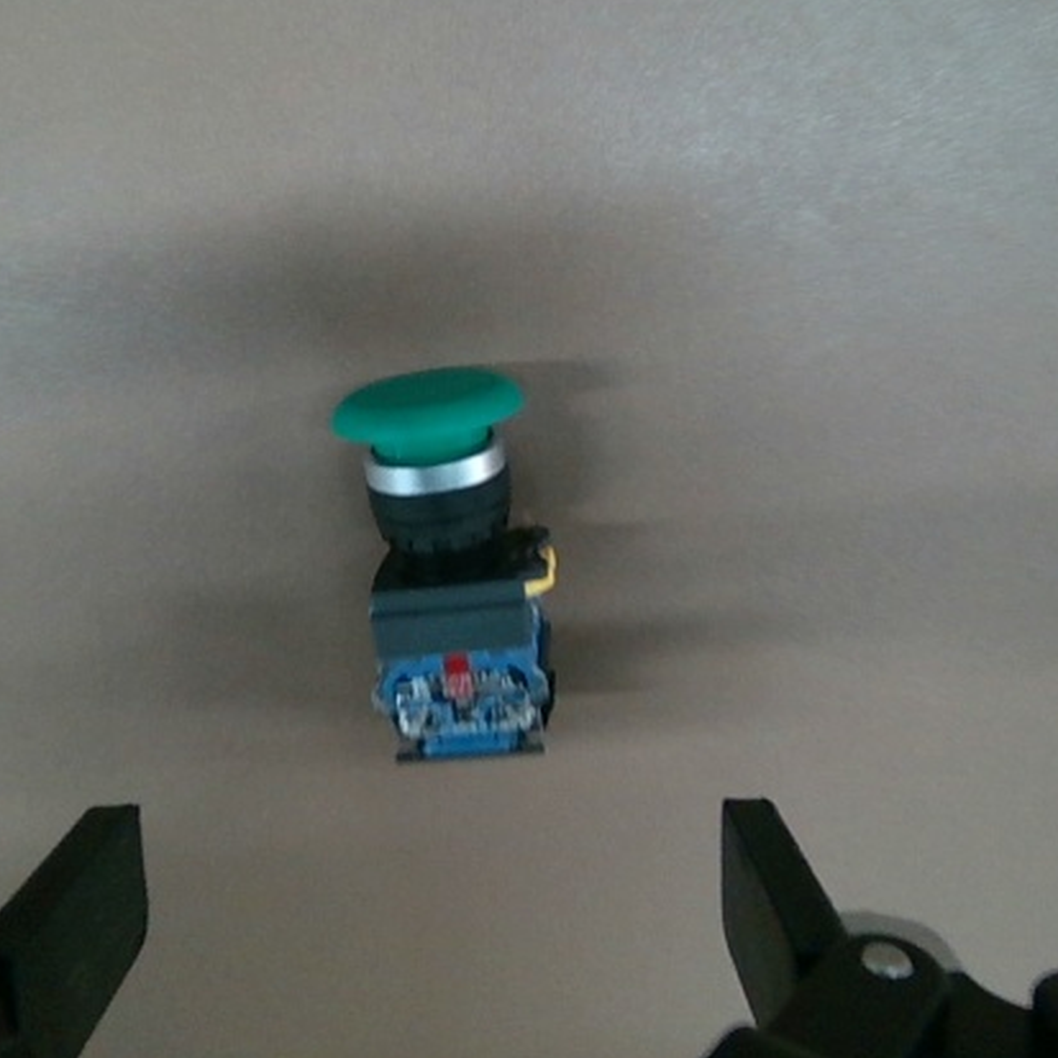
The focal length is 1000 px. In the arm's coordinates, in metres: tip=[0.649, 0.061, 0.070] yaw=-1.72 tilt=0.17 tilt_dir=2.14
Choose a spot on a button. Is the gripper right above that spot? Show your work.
Button: at (439, 587)
Where the gripper would land: (471, 698)
Error right in the image ~ -0.007 m
Error up in the image ~ 0.024 m
Image right, in the arm's axes = (cos(yaw), sin(yaw)) = (cos(-1.72), sin(-1.72)) = (-0.149, -0.989)
Image up, in the arm's axes = (-sin(yaw), cos(yaw)) = (0.989, -0.149)
Move = error right * image right + error up * image up = -0.007 * (-0.149, -0.989) + 0.024 * (0.989, -0.149) = (0.025, 0.003) m
Goal = tip + move = (0.649, 0.061) + (0.025, 0.003) = (0.674, 0.064) m
Distance to move = sqrt(0.025**2 + 0.003**2) = 0.025 m
Lined up (within 0.02 m)? 0.025 >= 0.02, so no
